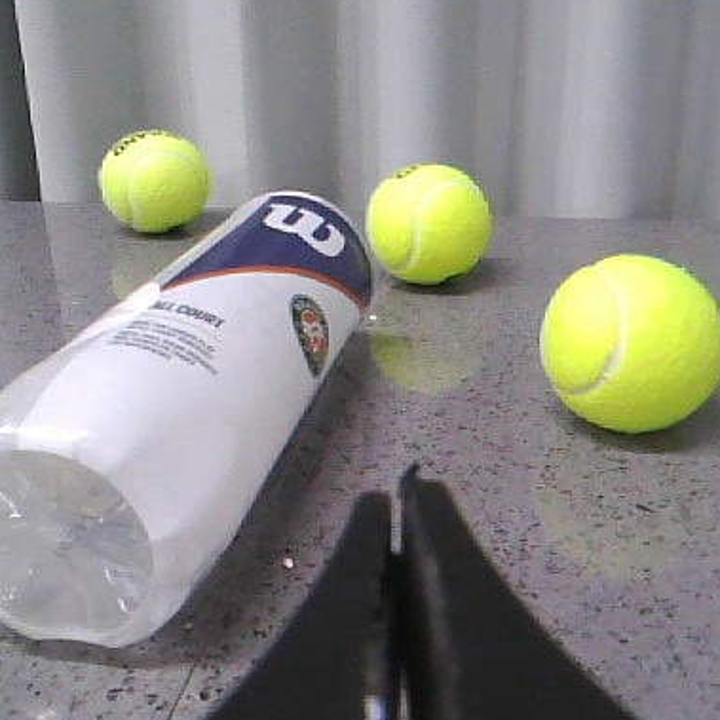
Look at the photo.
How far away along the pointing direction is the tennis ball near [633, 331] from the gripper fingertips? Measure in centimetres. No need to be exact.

20 cm

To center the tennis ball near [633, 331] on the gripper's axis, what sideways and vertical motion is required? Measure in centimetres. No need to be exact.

8 cm right, 5 cm down

